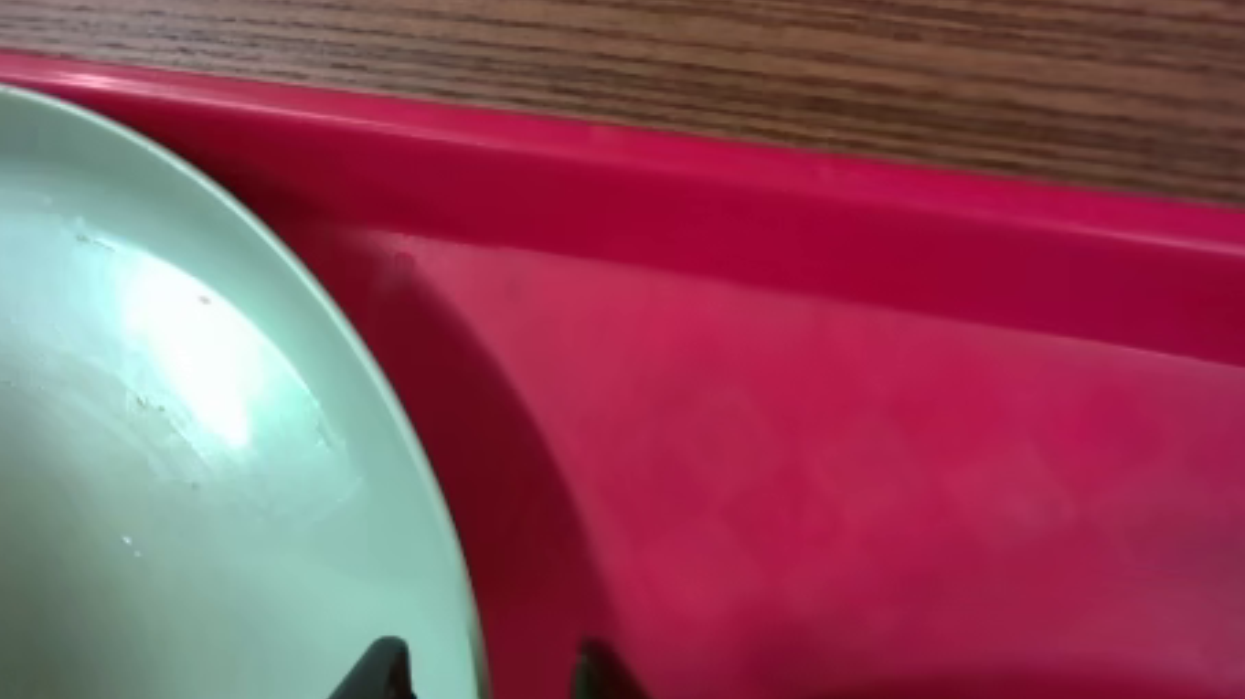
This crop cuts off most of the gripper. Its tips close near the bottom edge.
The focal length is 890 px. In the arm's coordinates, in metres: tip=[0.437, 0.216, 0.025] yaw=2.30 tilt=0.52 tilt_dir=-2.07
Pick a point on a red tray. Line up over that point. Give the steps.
Red tray: pixel (898, 434)
Where the gripper would land: (530, 615)
Offset right in the picture ≈ 0.047 m
Offset up in the picture ≈ 0.026 m
Picture right, in the arm's axes = (cos(yaw), sin(yaw)) = (cos(2.30), sin(2.30)) = (-0.666, 0.746)
Picture up, in the arm's axes = (-sin(yaw), cos(yaw)) = (-0.746, -0.666)
Move = offset right × picture right + offset up × picture up = 0.047 × (-0.666, 0.746) + 0.026 × (-0.746, -0.666) = (-0.051, 0.018) m
New position = tip + move = (0.437, 0.216) + (-0.051, 0.018) = (0.386, 0.234) m
Length of the move = √((-0.051)² + 0.018²) = 0.054 m
Lined up already (within 0.02 m)? 0.054 ≥ 0.02, so no
